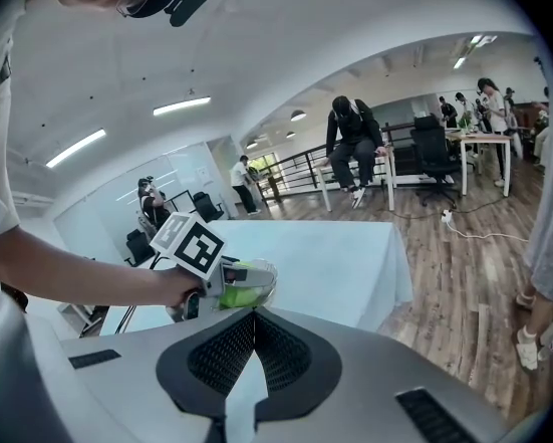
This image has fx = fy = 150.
Query: What's the depth of the spot at (273, 115) in this frame? Use feet. Round it.
Result: Approximately 11 feet.
Query: What's the z-distance of the spot at (387, 155) from the camera? Use feet. Round it.
Result: Depth: 5 feet.
Query: Say the depth of the spot at (233, 98). Use feet. Round it.
Result: Looks like 11 feet.
Query: How far is the spot at (231, 194) from where the picture was taken? Use feet. Round it.
Result: Somewhere near 13 feet.
Query: Please tell me whether the spot at (228, 276) or the spot at (230, 121) is farther from the camera.
Result: The spot at (230, 121) is further away.
Query: Distance between the spot at (228, 276) and the spot at (387, 155) please
Use feet. Round it.
Result: Close to 7 feet.
Query: Can you estimate how far the spot at (273, 115) is from the spot at (233, 98)? Use feet. Round it.
Result: 4 feet or so.
